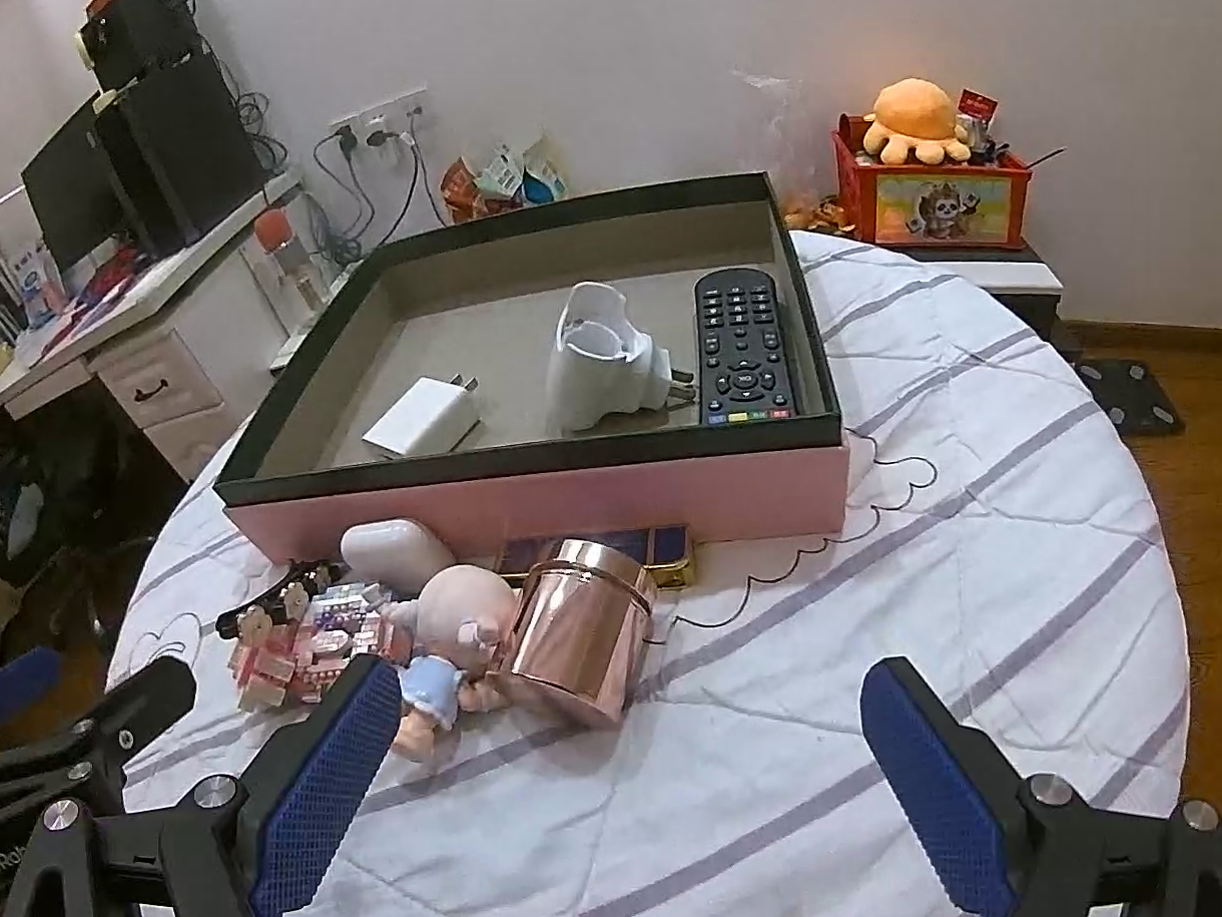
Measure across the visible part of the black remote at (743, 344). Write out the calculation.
Real span ≈ 4.1 cm
Edge pixels: (700, 349), (782, 341)
Apparent span = √((782 − 700)² + (349 − 341)²) = 82 px
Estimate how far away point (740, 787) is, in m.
0.18
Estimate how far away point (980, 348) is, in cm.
28.0
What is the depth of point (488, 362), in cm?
35.8
